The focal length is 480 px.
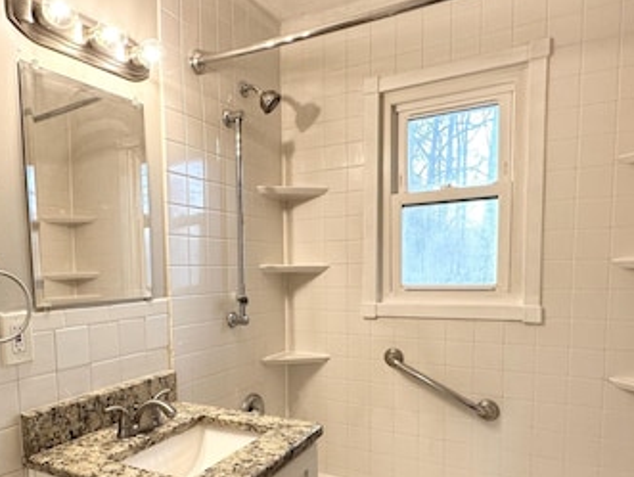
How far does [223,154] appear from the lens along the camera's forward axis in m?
1.90

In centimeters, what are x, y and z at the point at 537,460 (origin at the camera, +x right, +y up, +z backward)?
(84, -88, -187)

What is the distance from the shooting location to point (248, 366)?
1964 millimetres

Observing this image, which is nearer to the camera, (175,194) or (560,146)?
(175,194)

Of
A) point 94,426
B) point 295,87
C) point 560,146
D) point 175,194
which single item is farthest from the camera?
point 295,87

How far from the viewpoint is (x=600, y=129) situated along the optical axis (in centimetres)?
188

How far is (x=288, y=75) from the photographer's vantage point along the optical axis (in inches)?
92.4

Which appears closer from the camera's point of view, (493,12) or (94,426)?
(94,426)

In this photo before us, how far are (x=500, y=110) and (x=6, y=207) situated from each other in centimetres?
177

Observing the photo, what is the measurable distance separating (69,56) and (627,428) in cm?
215

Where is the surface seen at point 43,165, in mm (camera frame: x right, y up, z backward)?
(-701, 180, -1167)

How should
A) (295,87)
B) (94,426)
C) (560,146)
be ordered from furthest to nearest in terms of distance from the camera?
(295,87), (560,146), (94,426)

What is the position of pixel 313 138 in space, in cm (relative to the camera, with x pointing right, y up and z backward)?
(-4, 43, -230)

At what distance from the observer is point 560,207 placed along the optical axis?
6.25 ft

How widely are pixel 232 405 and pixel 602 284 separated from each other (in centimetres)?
143

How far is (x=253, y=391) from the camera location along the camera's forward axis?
1.99 m

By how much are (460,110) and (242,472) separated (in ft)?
5.57

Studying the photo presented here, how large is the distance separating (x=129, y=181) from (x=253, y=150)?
753 mm

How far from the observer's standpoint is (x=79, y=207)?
1254 mm

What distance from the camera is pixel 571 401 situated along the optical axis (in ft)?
6.05

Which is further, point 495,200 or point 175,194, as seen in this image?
point 495,200

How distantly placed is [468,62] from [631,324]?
3.68ft

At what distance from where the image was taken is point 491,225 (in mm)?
2042
